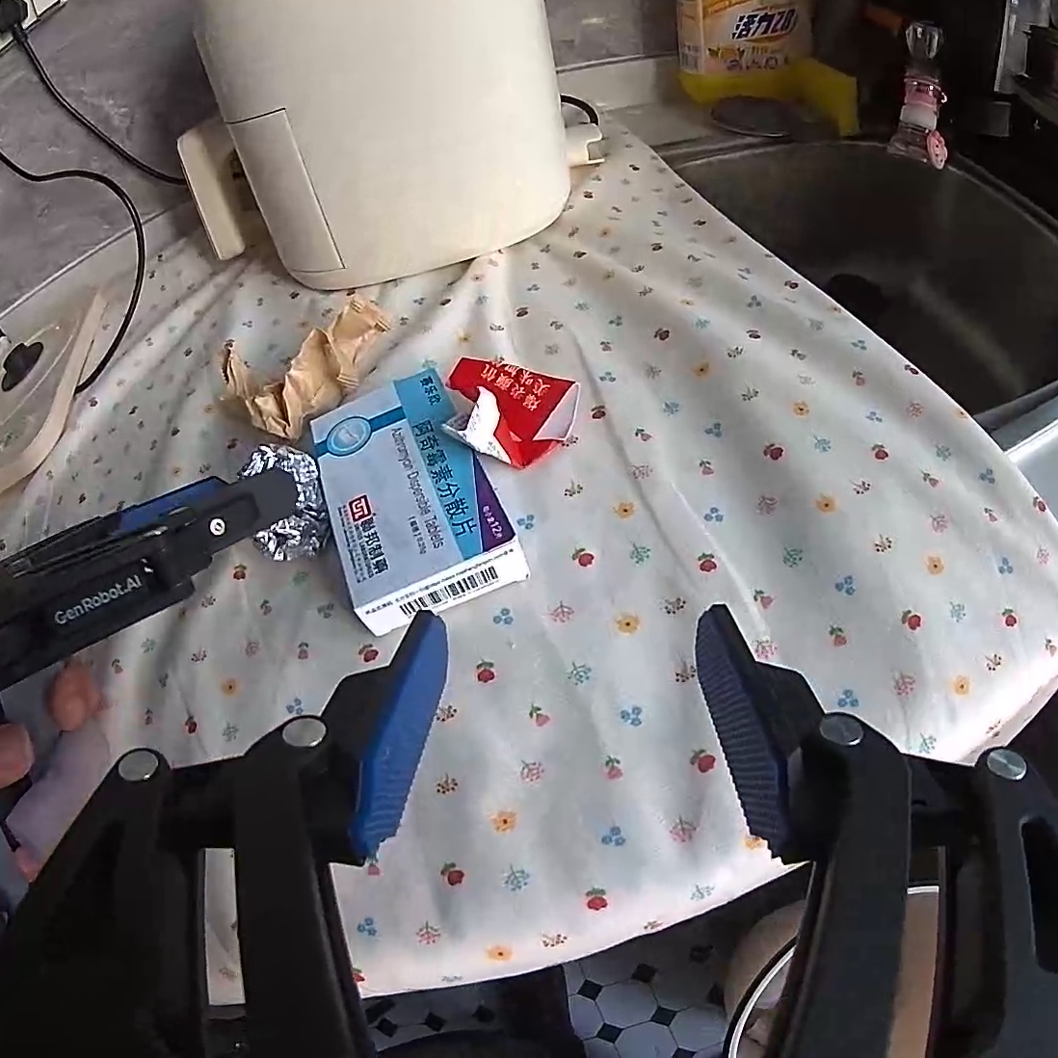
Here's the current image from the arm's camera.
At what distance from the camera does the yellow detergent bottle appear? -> 40.2 cm
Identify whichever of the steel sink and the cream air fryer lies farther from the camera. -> the steel sink
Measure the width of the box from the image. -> 6.3 cm
